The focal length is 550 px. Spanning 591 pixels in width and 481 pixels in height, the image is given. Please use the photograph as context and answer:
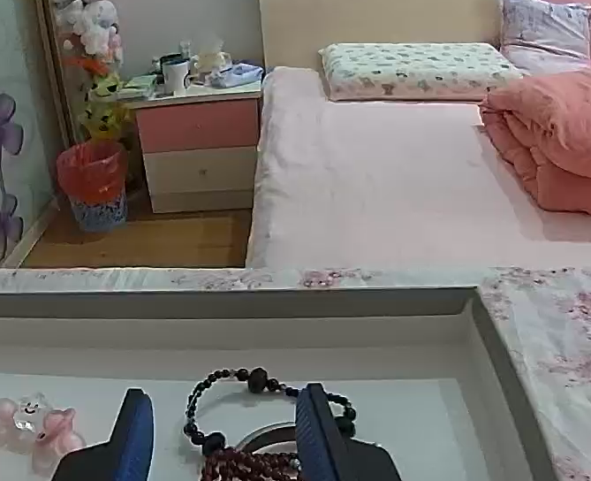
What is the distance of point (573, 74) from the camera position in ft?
3.75

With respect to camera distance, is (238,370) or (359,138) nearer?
(238,370)

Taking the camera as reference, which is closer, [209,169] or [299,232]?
[299,232]

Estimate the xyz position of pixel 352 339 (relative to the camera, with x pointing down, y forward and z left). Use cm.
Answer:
(4.6, 25.4, -2.8)

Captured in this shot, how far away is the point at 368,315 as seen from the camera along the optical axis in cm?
25.4

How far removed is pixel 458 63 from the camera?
1718mm

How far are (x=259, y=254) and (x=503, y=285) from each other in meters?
0.68

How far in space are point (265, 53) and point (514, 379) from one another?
196.7cm

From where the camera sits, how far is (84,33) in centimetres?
181.9

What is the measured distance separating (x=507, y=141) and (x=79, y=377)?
1.26 metres

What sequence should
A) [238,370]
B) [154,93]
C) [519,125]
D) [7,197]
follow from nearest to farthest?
[238,370] < [519,125] < [7,197] < [154,93]

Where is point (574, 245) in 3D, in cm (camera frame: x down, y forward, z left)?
(0.4, 93.9, -53.2)

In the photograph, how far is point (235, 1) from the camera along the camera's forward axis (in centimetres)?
198.6

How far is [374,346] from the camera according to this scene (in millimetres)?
253

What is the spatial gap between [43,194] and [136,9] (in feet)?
2.73

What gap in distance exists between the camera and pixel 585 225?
998 mm

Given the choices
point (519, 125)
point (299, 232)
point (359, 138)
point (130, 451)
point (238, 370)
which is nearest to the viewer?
point (130, 451)

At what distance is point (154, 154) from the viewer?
6.301 feet

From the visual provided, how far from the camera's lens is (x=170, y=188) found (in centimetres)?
198.0

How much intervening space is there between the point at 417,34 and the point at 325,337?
1967 millimetres

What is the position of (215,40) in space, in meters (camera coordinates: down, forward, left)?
(-0.801, 2.059, 0.304)

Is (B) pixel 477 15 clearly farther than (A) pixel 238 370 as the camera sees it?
Yes

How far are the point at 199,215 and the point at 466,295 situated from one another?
1.82 m
